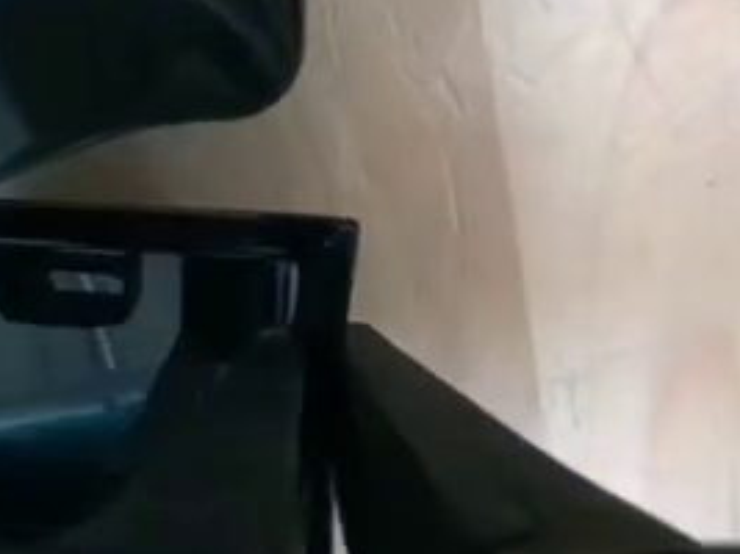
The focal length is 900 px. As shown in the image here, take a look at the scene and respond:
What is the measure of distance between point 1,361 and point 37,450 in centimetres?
1.3

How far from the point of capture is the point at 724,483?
0.127 meters

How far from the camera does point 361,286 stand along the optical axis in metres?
0.118

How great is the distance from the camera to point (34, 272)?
10.8 centimetres

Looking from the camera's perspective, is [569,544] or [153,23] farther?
[153,23]

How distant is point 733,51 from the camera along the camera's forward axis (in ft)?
0.360

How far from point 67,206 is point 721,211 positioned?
0.080 meters

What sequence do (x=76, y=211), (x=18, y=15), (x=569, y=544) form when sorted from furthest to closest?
1. (x=76, y=211)
2. (x=18, y=15)
3. (x=569, y=544)

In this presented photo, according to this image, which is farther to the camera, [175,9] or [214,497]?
[175,9]

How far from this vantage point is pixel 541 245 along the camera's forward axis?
0.382 ft

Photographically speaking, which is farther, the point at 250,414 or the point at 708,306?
the point at 708,306

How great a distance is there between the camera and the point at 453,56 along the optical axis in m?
0.109

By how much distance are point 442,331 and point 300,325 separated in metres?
0.021

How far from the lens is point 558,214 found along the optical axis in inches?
4.54

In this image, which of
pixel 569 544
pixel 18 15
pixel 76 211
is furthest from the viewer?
pixel 76 211

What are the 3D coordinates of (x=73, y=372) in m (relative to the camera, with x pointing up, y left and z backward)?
(-0.012, 0.038, -0.113)

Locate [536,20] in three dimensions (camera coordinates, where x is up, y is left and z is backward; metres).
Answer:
(0.030, -0.019, -0.108)

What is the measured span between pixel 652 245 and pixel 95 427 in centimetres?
7.4

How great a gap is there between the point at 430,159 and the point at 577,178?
18 mm

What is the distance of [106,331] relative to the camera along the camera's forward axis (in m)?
0.111

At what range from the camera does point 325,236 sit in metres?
0.108

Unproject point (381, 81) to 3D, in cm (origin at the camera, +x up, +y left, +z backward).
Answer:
(2.4, -0.1, -10.9)

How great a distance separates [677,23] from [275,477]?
7.3 cm
